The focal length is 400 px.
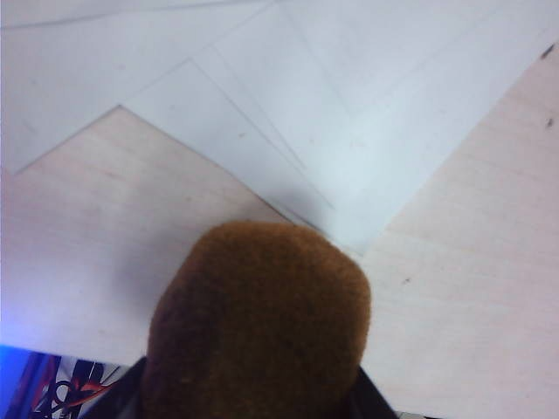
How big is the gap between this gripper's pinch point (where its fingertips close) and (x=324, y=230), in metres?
0.051

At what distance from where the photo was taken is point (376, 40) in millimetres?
105

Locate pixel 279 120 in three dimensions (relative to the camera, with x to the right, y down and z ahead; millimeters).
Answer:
(-1, -24, 111)

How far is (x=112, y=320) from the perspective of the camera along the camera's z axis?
0.436 ft

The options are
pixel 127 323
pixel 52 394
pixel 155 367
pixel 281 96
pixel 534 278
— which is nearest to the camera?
pixel 155 367

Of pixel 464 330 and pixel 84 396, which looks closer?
pixel 464 330

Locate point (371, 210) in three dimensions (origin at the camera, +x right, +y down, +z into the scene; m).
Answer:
(0.029, 0.001, 0.130)

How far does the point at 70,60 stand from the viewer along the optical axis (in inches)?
3.75

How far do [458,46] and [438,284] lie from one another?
8.5 centimetres

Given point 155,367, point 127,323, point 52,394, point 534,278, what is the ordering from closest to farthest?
point 155,367 < point 127,323 < point 534,278 < point 52,394

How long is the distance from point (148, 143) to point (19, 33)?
3.7 centimetres

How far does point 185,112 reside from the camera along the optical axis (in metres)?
0.105

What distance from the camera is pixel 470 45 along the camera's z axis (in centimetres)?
11.1

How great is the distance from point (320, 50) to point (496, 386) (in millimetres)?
178

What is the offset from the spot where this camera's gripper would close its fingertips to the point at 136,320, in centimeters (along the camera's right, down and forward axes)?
(-4.1, 0.1, 3.9)

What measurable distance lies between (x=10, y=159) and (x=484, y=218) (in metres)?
0.147

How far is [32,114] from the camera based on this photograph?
9.9cm

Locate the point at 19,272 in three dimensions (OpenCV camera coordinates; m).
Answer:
(-0.079, 0.019, 0.119)

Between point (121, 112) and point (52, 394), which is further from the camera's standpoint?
point (52, 394)

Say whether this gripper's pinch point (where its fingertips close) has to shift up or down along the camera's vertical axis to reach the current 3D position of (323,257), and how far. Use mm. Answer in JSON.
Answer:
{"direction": "up", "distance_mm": 26}

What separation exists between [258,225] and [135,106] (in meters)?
0.044

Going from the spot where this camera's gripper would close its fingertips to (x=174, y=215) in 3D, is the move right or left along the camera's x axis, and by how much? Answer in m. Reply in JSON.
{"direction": "left", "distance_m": 0.024}

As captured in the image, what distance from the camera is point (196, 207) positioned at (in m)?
0.119

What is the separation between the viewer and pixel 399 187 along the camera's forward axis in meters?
0.128

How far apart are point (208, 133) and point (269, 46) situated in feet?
0.091

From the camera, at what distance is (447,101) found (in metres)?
0.117

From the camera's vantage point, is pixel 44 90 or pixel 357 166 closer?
pixel 44 90
